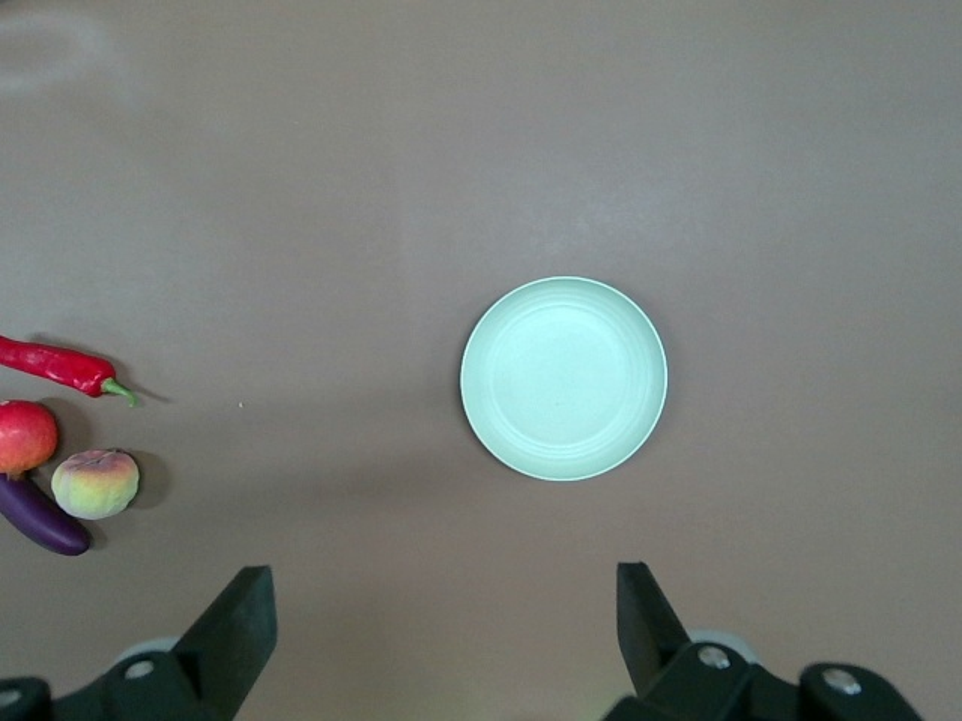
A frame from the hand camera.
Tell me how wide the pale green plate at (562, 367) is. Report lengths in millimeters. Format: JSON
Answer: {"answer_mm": 223}
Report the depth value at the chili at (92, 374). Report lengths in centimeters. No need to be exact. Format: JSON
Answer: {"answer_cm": 63}
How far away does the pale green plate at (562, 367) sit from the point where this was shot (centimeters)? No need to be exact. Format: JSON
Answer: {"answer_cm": 64}
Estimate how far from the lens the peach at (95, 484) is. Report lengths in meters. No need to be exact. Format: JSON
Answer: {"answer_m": 0.61}
